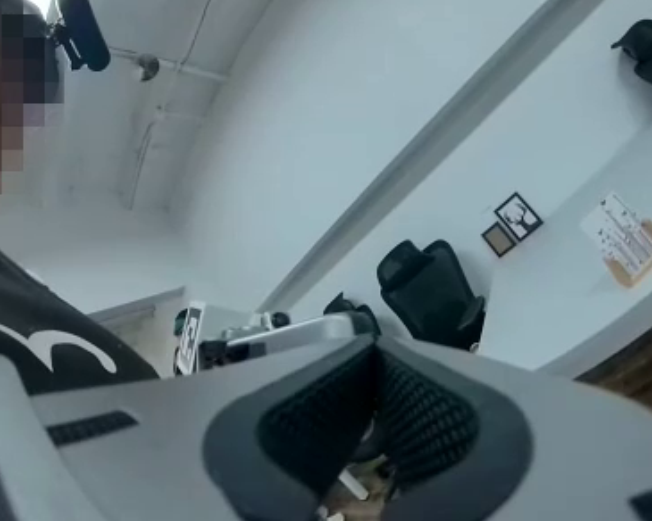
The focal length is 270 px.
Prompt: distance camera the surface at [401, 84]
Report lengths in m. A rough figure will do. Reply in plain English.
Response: Depth: 1.1 m.

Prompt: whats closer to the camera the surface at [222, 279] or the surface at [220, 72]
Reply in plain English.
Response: The surface at [220, 72] is closer.

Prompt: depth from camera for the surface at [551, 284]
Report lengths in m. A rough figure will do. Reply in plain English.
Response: 0.5 m, roughly.

